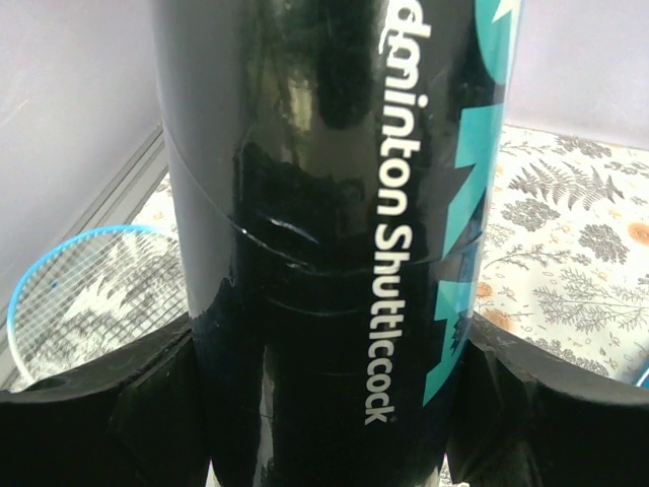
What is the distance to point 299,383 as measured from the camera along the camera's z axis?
0.076 metres

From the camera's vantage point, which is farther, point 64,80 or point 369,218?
point 64,80

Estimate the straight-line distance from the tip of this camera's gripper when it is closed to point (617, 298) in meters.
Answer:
0.439

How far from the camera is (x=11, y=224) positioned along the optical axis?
18.47 inches

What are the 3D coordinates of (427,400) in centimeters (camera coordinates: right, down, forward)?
(2.0, 3.1, 8.4)

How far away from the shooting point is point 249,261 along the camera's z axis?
6.9 centimetres

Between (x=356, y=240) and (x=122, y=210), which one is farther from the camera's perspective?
(x=122, y=210)

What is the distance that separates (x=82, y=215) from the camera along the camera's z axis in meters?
0.537

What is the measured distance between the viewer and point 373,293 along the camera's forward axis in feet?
0.225

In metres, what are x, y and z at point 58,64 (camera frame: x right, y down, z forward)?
(-0.287, -0.194, 0.482)

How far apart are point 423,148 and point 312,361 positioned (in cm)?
3.9

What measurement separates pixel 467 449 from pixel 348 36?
0.319ft

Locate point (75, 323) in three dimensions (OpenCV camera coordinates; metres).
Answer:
(-0.238, 0.076, 0.424)

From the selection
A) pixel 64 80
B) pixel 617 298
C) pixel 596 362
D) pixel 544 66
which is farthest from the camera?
pixel 544 66

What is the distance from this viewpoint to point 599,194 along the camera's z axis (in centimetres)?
55.8

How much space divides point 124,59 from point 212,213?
61.2cm

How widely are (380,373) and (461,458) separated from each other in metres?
0.053

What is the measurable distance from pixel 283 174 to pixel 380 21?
0.023 meters

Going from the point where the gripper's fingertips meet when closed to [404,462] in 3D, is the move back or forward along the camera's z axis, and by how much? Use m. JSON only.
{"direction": "back", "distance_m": 0.061}

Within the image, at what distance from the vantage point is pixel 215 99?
0.061 m

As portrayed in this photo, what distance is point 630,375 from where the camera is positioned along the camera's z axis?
1.307 ft

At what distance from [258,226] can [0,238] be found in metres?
0.508

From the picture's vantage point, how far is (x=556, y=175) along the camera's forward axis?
1.909ft

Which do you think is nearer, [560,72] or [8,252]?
[8,252]

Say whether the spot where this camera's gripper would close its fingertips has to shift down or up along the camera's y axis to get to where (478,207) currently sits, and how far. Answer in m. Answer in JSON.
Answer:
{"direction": "up", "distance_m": 0.026}

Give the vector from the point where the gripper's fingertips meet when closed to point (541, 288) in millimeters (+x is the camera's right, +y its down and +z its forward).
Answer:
(231, 29, 311)

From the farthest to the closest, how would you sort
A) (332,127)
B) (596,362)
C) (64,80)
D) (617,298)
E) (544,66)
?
(544,66) → (64,80) → (617,298) → (596,362) → (332,127)
